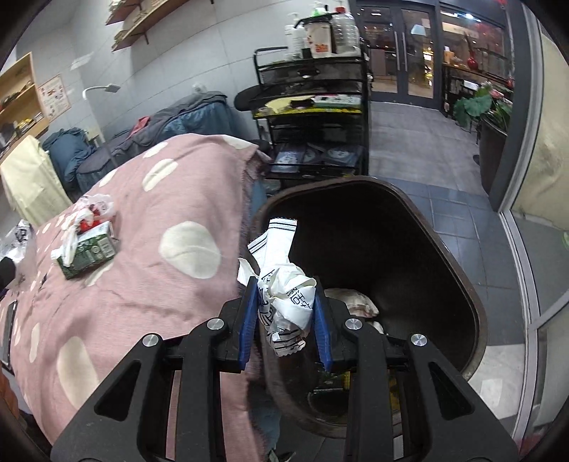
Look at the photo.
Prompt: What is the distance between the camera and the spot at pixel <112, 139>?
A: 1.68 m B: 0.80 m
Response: A

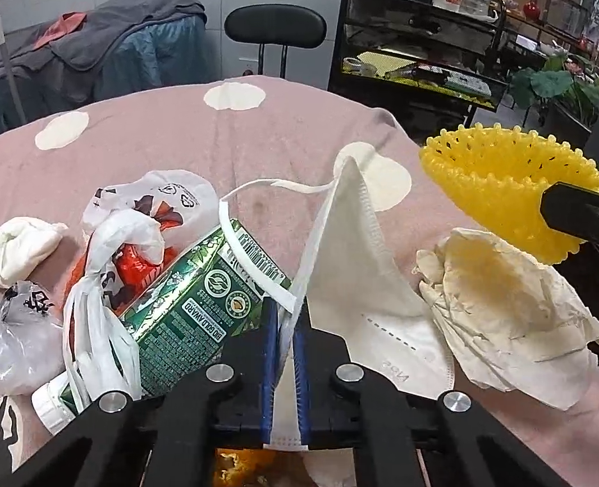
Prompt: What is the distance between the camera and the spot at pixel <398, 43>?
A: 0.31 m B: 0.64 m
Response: B

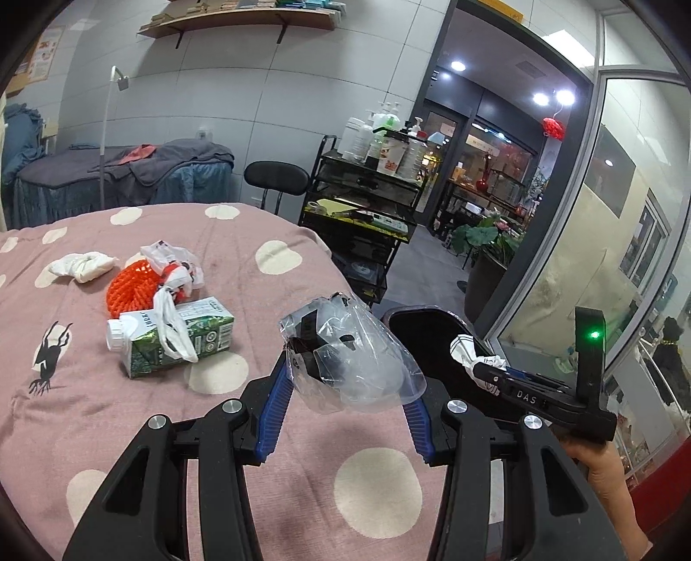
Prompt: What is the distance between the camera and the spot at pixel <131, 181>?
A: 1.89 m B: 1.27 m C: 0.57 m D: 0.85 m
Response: C

